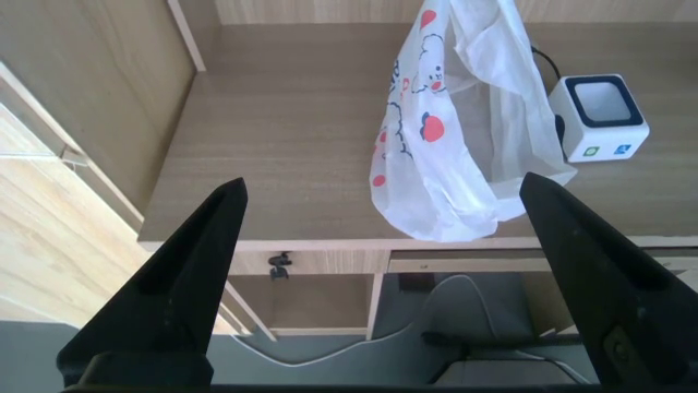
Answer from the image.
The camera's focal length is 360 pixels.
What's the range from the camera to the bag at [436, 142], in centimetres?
36.8 centimeters

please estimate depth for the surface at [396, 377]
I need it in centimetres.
102.5 centimeters

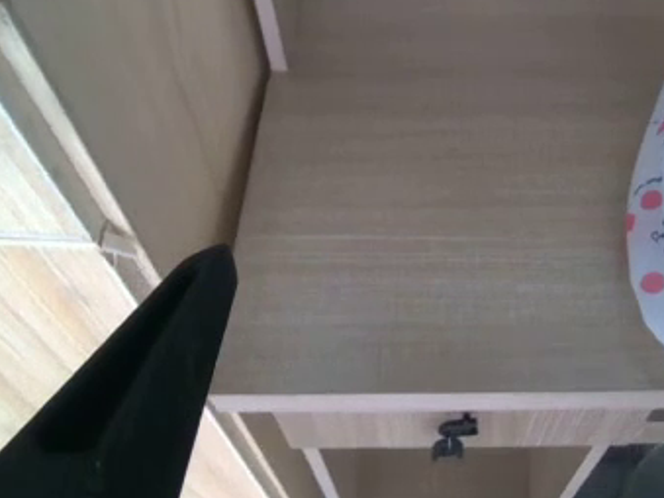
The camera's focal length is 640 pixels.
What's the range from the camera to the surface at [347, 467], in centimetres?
84.5 centimeters

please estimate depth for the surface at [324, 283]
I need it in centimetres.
48.9 centimeters

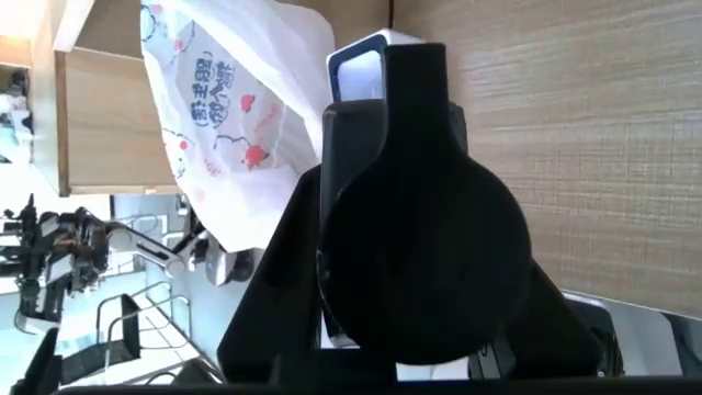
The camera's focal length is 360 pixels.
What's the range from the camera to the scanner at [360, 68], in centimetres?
36.5 centimeters

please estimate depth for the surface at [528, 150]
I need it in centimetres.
31.0 centimeters

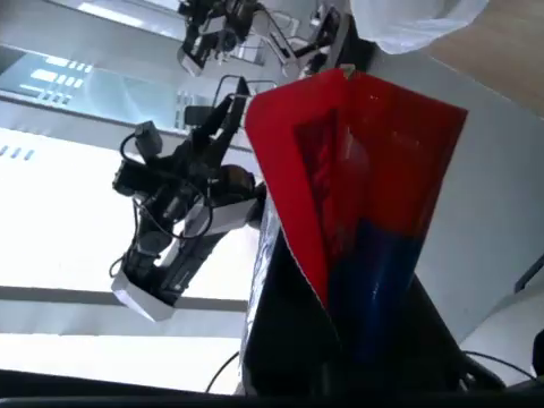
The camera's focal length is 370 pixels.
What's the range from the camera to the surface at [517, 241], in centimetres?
116.9 centimeters

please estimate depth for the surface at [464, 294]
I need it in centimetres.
133.6 centimeters

